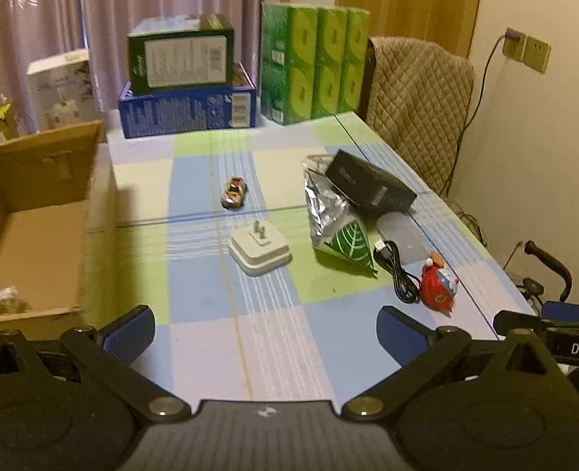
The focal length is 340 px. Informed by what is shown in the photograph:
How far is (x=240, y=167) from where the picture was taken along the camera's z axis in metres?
0.58

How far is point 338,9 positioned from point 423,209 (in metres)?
0.46

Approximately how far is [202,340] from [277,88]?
0.54 metres

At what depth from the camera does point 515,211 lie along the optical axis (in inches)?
34.36

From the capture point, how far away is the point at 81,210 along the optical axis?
17.74 inches

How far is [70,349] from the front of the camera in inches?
2.89

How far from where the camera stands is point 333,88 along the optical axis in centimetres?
73.1

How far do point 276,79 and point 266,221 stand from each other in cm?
35.5

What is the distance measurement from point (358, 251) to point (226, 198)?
204mm

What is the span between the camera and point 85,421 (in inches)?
1.90

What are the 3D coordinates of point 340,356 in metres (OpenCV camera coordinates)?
(0.053, 0.123, 0.329)

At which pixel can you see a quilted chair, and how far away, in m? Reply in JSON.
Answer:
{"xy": [416, 97], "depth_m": 0.889}

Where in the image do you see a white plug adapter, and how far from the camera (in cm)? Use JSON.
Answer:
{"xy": [259, 248], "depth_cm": 39.8}

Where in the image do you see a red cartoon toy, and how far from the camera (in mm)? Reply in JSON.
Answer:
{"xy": [438, 286], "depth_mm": 360}

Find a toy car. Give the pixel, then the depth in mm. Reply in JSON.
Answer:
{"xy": [234, 191], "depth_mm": 497}

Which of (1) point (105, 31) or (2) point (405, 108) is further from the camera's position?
(1) point (105, 31)

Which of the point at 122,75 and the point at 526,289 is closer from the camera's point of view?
the point at 526,289

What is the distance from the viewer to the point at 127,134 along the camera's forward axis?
2.023 feet

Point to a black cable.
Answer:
[398,273]

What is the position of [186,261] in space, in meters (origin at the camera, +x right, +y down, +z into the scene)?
(-0.128, 0.033, 0.408)

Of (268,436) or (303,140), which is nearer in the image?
(268,436)

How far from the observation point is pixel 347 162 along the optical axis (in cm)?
44.7

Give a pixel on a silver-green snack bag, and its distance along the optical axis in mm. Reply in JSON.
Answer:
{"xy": [337, 229], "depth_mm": 419}
